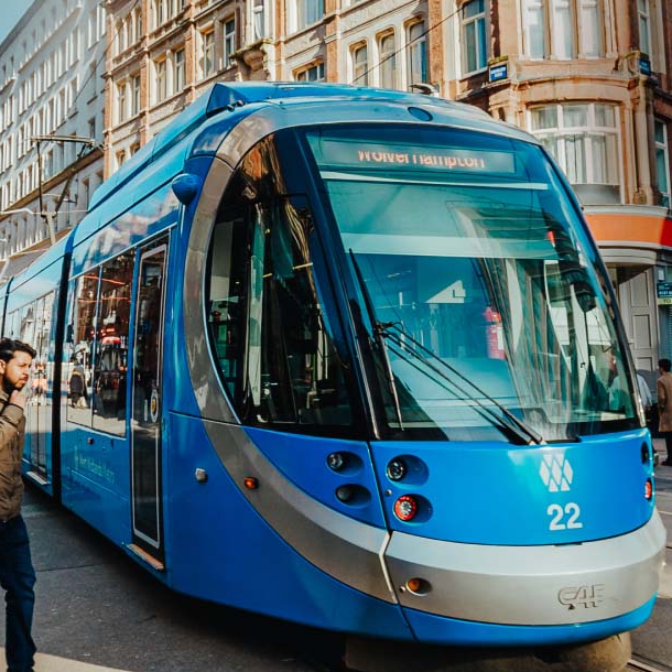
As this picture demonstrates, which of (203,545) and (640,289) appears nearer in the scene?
(203,545)

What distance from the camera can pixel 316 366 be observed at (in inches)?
178

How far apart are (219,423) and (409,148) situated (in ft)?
6.00

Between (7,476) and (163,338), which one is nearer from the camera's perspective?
(7,476)

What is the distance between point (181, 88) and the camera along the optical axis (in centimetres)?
3564

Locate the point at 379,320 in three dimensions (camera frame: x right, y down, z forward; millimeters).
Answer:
(212, -78, 4487)

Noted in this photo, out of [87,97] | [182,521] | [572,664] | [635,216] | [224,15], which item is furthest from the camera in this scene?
[87,97]

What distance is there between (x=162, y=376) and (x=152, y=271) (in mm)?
808

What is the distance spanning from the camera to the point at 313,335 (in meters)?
4.56

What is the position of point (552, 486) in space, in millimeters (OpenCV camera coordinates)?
(979, 681, 4177)

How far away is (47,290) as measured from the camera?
9.95 meters

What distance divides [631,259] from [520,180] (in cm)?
1816

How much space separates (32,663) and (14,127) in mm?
58650

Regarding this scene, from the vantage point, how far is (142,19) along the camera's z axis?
38.9m

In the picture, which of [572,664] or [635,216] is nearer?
[572,664]

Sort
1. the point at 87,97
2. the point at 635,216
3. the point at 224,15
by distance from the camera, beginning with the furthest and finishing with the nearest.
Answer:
the point at 87,97
the point at 224,15
the point at 635,216

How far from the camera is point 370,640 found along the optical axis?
4439 mm

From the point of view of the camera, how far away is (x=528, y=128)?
72.8ft

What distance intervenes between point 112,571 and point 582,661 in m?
4.00

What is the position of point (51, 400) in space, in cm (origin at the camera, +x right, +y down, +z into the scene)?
(-292, 66, 924)

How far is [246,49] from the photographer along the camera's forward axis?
30.2m

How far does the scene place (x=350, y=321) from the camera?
175 inches

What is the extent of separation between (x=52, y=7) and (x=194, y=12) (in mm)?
21113
